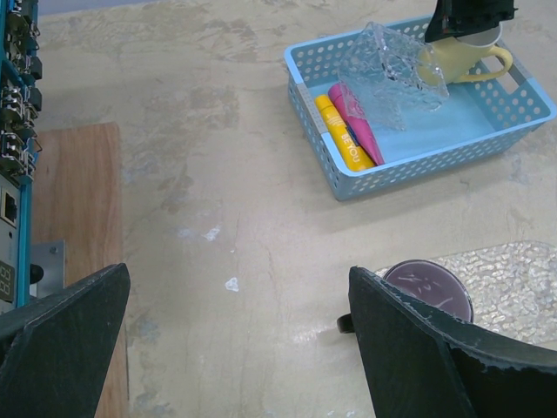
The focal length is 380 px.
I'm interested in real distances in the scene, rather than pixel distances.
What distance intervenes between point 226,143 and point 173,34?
23.7 centimetres

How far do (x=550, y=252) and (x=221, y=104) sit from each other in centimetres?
48.3

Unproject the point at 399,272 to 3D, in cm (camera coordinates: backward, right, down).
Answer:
(-37.7, 11.9, 6.2)

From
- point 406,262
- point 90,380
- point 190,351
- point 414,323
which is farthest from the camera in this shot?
point 190,351

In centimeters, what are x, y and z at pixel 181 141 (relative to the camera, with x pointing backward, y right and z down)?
(-52.8, -13.9, -9.6)

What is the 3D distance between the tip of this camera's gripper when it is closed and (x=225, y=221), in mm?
337

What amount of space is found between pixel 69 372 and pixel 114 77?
1.870 ft

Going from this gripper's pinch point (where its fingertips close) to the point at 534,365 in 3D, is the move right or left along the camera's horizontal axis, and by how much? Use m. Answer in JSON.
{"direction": "right", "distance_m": 0.051}

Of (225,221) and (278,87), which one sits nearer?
(225,221)

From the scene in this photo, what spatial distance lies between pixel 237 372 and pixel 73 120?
0.419 meters

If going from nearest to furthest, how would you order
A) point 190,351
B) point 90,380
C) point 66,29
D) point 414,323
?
point 414,323
point 90,380
point 190,351
point 66,29

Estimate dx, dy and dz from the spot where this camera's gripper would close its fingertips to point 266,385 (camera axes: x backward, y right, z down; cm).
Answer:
(-25.7, 0.3, 16.6)

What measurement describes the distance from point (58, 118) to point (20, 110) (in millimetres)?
409

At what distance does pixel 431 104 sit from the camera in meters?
0.545

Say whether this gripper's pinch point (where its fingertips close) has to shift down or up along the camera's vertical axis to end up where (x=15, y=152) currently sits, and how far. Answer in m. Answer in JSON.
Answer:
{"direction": "up", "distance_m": 0.051}

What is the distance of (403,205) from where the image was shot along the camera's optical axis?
507 mm

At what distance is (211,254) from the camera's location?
0.461 metres

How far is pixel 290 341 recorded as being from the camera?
425 mm

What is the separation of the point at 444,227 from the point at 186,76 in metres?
0.434

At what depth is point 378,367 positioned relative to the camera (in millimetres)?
114

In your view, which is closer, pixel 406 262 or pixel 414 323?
pixel 414 323

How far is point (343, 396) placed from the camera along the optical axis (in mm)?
406

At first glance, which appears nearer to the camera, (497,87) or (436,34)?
(436,34)

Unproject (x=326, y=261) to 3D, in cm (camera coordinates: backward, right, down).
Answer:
(-46.8, 5.9, 6.5)

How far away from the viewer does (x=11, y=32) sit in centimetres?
20.0

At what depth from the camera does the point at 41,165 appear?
483 mm

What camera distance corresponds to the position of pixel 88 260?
436mm
